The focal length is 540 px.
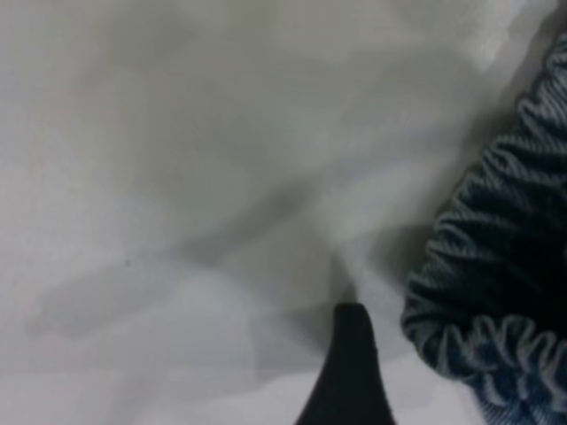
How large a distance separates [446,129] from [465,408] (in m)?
0.081

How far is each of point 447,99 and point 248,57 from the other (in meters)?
0.042

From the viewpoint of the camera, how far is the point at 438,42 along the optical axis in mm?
106

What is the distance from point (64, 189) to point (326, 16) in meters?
0.059

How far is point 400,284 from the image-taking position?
0.129 meters

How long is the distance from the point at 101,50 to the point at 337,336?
7.0 centimetres

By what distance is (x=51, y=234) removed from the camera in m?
0.108

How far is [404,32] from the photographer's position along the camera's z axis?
0.104 m

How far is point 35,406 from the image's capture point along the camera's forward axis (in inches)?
4.91

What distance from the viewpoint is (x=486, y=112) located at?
0.114 m

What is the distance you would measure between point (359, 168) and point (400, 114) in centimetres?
1.4

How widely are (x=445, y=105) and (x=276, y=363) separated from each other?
71 millimetres

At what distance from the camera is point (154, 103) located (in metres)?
0.101

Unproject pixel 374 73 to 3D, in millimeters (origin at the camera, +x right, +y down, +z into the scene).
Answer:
(16, -28, 106)

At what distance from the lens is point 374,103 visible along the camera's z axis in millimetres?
109

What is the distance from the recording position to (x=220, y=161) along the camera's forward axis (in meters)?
0.108

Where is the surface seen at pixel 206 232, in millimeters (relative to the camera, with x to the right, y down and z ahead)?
(-17, 3, 114)

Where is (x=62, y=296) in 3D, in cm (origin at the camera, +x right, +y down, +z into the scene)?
(-4.8, 1.6, 11.5)
